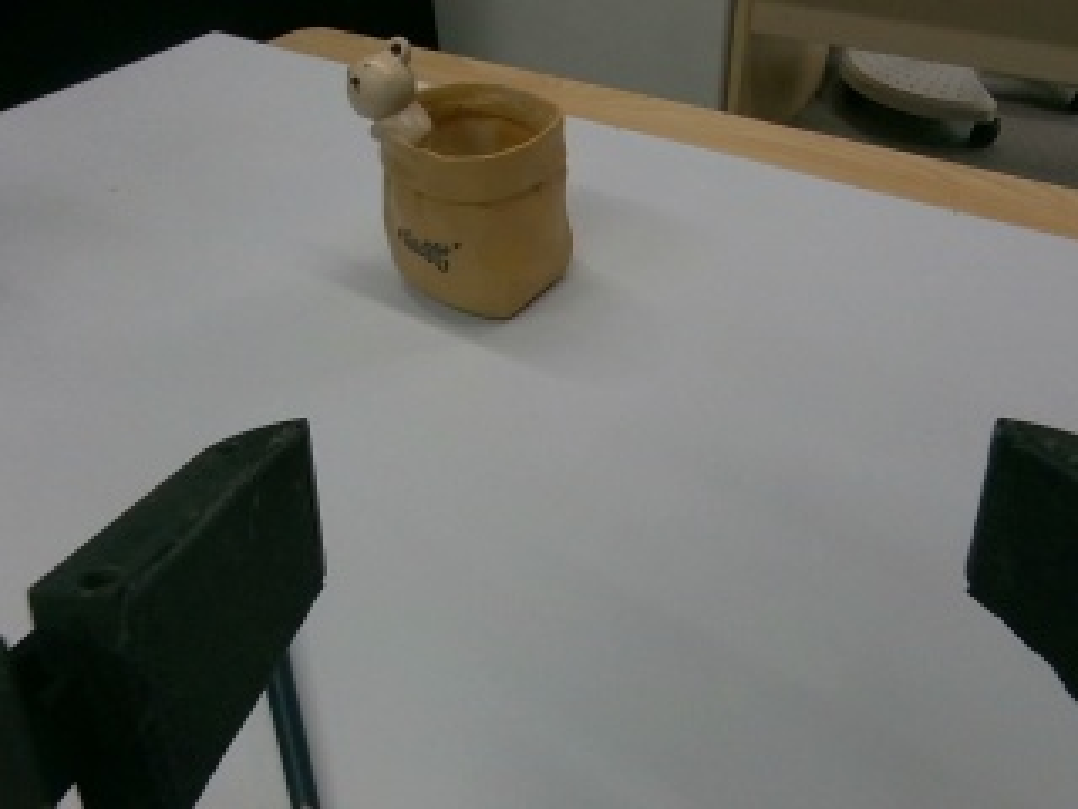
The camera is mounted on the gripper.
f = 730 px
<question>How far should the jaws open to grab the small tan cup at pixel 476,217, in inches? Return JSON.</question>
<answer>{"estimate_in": 3}</answer>
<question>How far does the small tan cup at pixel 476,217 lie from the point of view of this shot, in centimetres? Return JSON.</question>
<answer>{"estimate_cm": 28}</answer>
